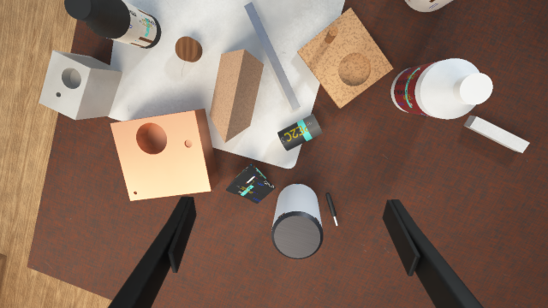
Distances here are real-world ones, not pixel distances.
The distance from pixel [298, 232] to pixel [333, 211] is 13 centimetres.
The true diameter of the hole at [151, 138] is 5 centimetres.
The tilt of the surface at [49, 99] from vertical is 90°.
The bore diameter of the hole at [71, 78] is 3 centimetres.
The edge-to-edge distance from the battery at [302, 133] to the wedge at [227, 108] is 5 centimetres.
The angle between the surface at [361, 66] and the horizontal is 0°.
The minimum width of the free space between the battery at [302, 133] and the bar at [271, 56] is 2 centimetres.
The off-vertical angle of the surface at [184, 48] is 90°.
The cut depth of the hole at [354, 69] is 1 centimetre.
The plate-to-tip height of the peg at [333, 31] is 6 centimetres.
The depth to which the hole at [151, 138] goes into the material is 3 centimetres.
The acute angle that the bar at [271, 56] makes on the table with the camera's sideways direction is 64°.
